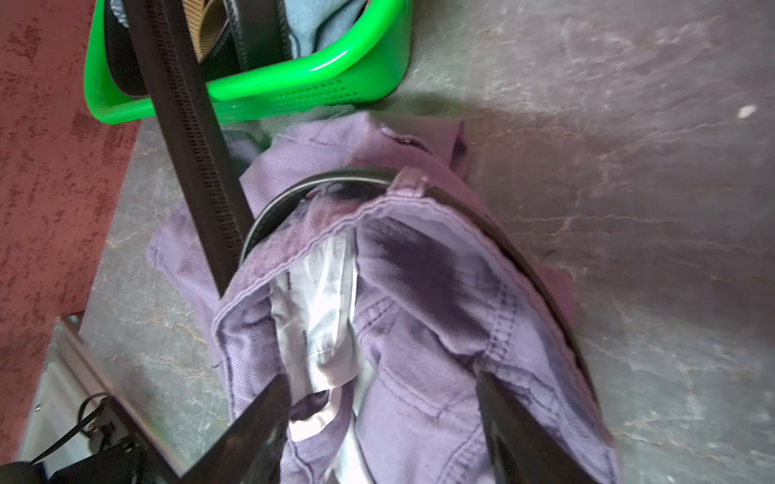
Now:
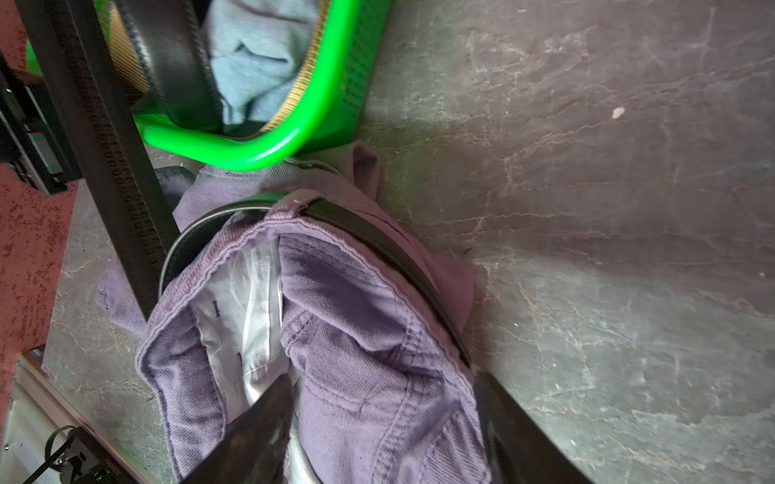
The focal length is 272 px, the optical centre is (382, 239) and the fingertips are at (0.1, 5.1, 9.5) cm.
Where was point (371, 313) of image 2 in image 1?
[455, 311]
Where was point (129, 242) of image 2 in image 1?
[200, 200]
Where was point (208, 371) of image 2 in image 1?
[276, 346]
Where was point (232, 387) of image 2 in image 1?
[297, 367]
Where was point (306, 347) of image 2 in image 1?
[382, 337]
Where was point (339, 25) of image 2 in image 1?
out of view
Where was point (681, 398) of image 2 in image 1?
out of view
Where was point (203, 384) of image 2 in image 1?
[270, 360]
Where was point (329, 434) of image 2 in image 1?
[400, 436]
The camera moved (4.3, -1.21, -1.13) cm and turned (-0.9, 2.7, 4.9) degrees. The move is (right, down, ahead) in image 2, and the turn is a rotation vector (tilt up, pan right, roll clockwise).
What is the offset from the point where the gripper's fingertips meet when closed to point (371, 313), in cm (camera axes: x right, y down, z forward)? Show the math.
Match in image 1: (455, 311)
Lens distortion: small
Without the rotation = (455, 311) rotated by (0.9, -2.7, -4.9) degrees = (447, 300)
Shift in x = 447 - 371 = 76 px
Pixels from centre = 447 - 382 = 65 px
Depth = (focal length * move right - pixels from centre * move ahead) / shift = (272 * 4.3 - 65 * (-1.13)) / 76 = (1169.6 - (-73.45)) / 76 = 1243.05 / 76 = 16.4 cm
Right of the camera ~ -0.6 cm
Down from the camera ~ 4.1 cm
From the fingertips = (right, down, depth) - fingertips = (-0.6, 4.1, 16.4) - (0.1, 5.1, 9.5) = (-0.7, -1.0, 6.9) cm
Would the fingertips close on that exact spot? no
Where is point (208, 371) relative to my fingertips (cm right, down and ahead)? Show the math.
Match in image 1: (276, 346)
Lens distortion: small
Without the rotation = (276, 346) rotated by (0.9, -2.7, -4.9) degrees = (271, 352)
Shift in x = 271 - 208 = 63 px
Pixels from centre = 271 - 382 = -111 px
Depth = (focal length * move right - pixels from centre * move ahead) / shift = (272 * 4.3 - (-111) * (-1.13)) / 63 = (1169.6 - 125.43) / 63 = 1044.17 / 63 = 16.6 cm
Right of the camera ~ -10.7 cm
Down from the camera ~ 7.5 cm
From the fingertips = (right, down, depth) - fingertips = (-10.7, 7.5, 16.6) - (0.1, 5.1, 9.5) = (-10.8, 2.4, 7.1) cm
Would the fingertips close on that exact spot? no
